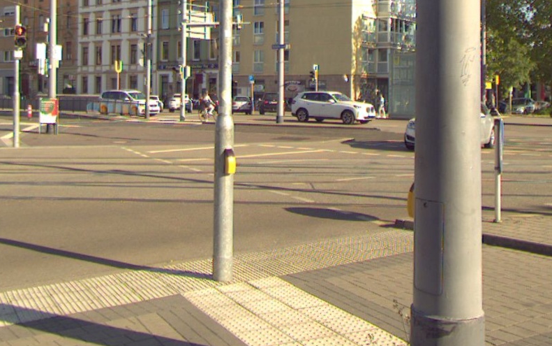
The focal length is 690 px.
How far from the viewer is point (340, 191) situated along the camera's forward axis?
33.6 ft

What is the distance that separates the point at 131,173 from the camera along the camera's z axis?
1197cm

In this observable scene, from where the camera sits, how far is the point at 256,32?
66.5m

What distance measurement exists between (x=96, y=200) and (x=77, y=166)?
4264 millimetres

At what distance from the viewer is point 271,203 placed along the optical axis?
933cm

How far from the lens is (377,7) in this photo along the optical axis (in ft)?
208

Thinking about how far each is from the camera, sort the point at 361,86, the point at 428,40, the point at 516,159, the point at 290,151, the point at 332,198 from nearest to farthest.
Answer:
the point at 428,40 → the point at 332,198 → the point at 516,159 → the point at 290,151 → the point at 361,86

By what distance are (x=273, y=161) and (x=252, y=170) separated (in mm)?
1822

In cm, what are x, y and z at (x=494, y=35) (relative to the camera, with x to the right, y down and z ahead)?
(1791, -1085, 5630)

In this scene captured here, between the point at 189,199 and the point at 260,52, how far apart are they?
189 ft

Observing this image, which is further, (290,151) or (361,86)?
(361,86)

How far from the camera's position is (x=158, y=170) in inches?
500

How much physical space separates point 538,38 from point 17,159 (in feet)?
174

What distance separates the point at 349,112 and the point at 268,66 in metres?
30.7

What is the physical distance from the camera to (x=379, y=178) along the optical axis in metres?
12.1

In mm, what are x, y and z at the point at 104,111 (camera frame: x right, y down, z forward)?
(-10562, -3585, 41616)

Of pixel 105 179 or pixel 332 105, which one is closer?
pixel 105 179

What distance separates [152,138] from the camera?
834 inches

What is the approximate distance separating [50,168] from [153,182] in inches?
108

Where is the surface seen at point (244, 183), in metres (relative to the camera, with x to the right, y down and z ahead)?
(-0.51, 0.16, 11.07)

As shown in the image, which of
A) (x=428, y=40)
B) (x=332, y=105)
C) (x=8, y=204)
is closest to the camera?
(x=428, y=40)

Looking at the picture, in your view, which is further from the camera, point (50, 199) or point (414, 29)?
point (50, 199)

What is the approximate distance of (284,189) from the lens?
1041 centimetres
